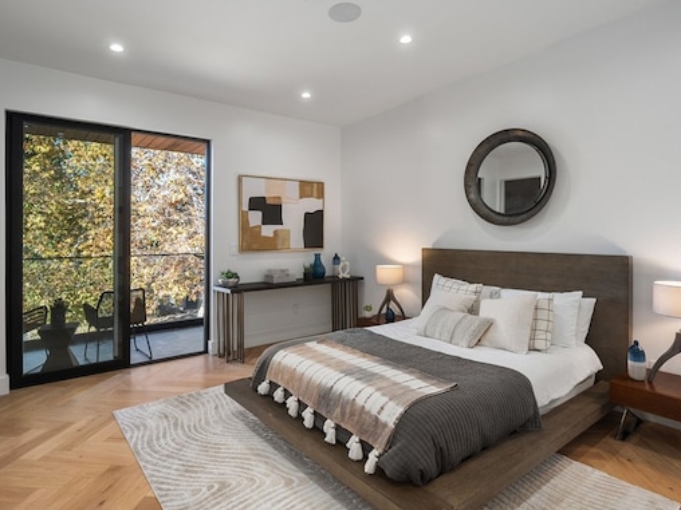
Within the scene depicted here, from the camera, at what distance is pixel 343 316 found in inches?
214

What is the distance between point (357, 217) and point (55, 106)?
11.3ft

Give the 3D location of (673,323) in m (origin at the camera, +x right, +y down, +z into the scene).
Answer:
(2.30, 0.47, 2.83)

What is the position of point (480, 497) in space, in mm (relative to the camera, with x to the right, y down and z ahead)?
(608, 1055, 1794)

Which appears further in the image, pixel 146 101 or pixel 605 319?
pixel 146 101

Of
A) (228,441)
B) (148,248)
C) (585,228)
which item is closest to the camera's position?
(228,441)

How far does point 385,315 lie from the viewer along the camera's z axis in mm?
4607

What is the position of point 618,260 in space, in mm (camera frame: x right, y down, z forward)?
(2025, 36, 2968)

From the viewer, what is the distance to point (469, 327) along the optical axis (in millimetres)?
3057

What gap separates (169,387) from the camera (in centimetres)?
364

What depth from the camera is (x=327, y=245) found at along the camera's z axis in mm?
5567

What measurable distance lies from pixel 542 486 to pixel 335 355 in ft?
4.39

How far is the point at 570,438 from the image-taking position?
2391 millimetres

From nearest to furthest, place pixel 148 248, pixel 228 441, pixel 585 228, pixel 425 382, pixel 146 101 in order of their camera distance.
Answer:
pixel 425 382
pixel 228 441
pixel 585 228
pixel 146 101
pixel 148 248

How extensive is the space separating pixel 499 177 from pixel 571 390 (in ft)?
6.21

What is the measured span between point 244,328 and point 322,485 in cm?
287

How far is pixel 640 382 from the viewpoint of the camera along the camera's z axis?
267cm

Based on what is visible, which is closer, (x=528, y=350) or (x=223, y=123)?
(x=528, y=350)

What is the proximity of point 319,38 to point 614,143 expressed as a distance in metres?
2.37

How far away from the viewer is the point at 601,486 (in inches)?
87.0

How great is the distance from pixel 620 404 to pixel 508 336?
0.77m

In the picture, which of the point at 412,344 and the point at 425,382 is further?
the point at 412,344

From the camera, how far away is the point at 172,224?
5.42 meters
